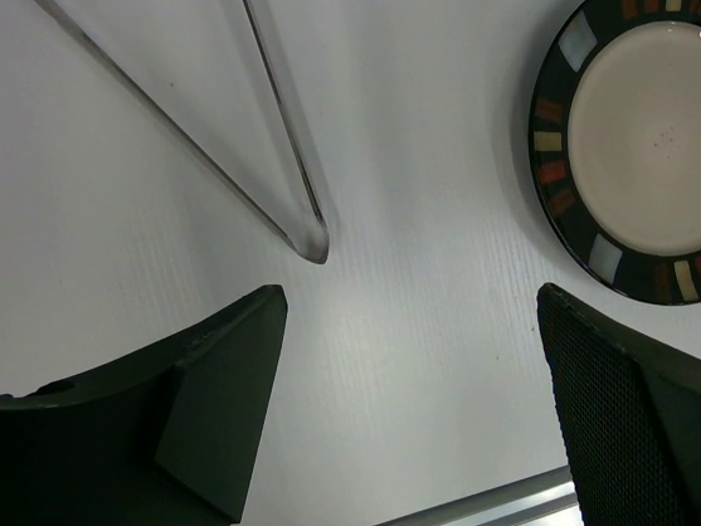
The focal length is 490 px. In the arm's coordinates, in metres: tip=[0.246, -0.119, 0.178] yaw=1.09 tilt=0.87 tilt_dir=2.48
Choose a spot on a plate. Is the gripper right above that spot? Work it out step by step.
Plate: at (665, 118)
Where the gripper would land: (357, 258)
Error right in the picture: about 0.211 m
Error up in the picture: about 0.092 m
Picture right, in the arm's axes = (cos(yaw), sin(yaw)) = (cos(1.09), sin(1.09)) = (0.462, 0.887)
Picture up, in the arm's axes = (-sin(yaw), cos(yaw)) = (-0.887, 0.462)
Move = error right * picture right + error up * picture up = 0.211 * (0.462, 0.887) + 0.092 * (-0.887, 0.462) = (0.016, 0.230) m
Goal = tip + move = (0.246, -0.119) + (0.016, 0.230) = (0.262, 0.111) m
Distance to move = sqrt(0.016^2 + 0.230^2) = 0.231 m
Lined up (within 0.02 m)? 0.231 >= 0.02, so no
